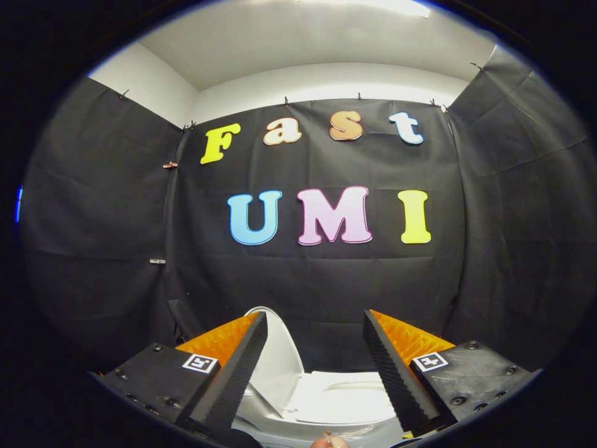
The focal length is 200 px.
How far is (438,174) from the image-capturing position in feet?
2.99

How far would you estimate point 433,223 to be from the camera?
2.814ft

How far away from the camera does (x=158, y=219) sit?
44.62 inches

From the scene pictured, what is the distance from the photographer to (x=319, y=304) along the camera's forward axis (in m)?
0.88

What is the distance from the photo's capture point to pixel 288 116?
3.936 ft

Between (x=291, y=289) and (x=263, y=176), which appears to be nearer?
(x=291, y=289)

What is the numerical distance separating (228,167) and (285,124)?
47.6 centimetres

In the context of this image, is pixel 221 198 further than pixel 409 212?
Yes

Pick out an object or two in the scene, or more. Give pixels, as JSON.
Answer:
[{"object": "toilet lid", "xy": [280, 357]}, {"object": "white toilet", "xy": [286, 407]}, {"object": "white ceiling", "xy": [313, 44]}]

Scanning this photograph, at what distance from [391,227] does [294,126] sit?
0.90 metres

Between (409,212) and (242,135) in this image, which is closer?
(409,212)

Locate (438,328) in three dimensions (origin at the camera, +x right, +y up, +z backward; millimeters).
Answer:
(737, -638, -757)

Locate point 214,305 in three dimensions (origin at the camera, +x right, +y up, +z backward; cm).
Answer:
(-48.1, -51.5, -99.2)

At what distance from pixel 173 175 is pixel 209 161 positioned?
33.2 cm

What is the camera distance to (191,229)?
43.70 inches

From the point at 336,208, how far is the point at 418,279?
1.848 feet

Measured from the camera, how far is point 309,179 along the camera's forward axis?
1026mm

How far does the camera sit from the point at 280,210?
1006 mm
